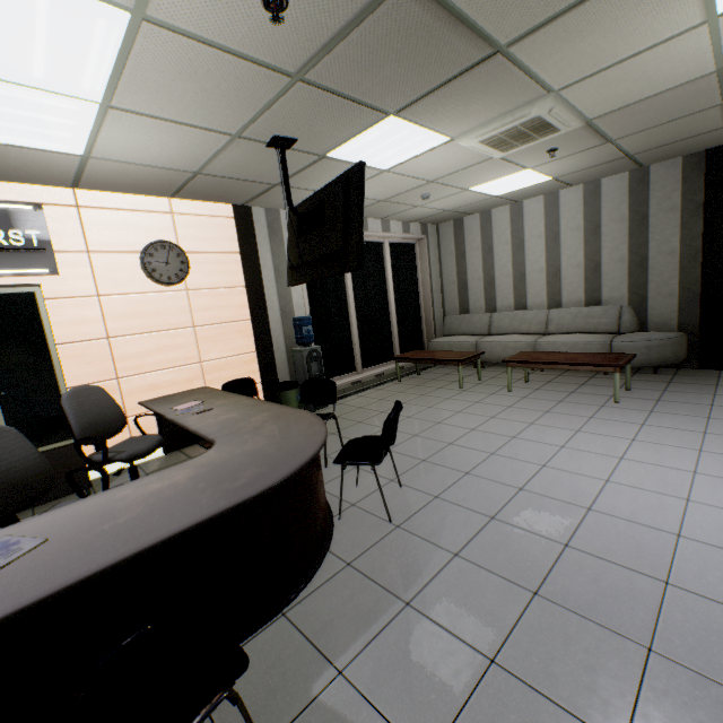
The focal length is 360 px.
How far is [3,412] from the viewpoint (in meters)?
3.36

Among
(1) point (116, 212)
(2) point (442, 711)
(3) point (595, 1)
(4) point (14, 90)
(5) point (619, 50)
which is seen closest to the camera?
(2) point (442, 711)

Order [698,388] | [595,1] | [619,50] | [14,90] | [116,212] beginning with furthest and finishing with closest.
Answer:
[698,388] > [116,212] > [619,50] > [14,90] > [595,1]

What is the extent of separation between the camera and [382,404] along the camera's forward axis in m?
5.89

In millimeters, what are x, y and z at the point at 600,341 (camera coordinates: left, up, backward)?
(-3989, 330, -6035)

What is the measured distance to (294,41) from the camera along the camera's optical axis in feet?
7.21

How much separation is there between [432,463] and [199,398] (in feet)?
9.21

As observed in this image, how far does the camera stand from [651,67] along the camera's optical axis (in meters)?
2.94

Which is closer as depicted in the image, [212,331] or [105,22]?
[105,22]

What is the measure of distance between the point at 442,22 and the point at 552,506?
334 centimetres

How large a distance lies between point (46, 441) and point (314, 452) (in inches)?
121

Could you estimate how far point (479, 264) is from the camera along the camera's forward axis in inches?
320

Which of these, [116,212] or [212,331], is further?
[212,331]

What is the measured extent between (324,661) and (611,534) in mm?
1954

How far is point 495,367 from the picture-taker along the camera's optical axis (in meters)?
7.61

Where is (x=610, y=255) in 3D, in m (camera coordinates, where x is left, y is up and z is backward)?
(-4.40, 1.86, -6.38)

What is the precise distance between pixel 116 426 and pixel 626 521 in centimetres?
445

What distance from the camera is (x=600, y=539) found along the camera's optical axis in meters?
2.35

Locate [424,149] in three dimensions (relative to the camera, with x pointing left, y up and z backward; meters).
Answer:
(-0.71, 2.39, -4.08)

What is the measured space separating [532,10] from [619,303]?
564 centimetres

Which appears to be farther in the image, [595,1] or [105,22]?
[595,1]

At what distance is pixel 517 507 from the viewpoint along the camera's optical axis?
9.13ft

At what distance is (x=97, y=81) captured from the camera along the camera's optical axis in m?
2.35
